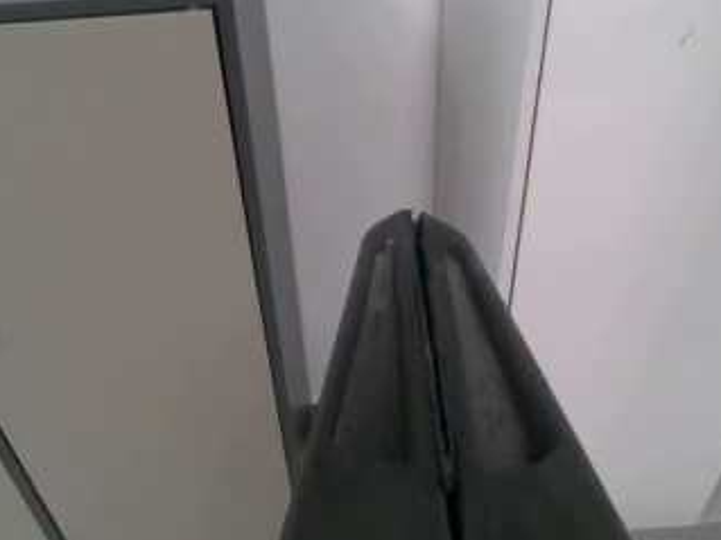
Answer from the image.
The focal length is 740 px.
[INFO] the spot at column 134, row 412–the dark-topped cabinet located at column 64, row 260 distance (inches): 5
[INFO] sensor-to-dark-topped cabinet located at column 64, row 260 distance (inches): 17
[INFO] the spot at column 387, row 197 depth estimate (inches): 26
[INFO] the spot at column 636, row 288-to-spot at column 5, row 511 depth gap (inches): 4
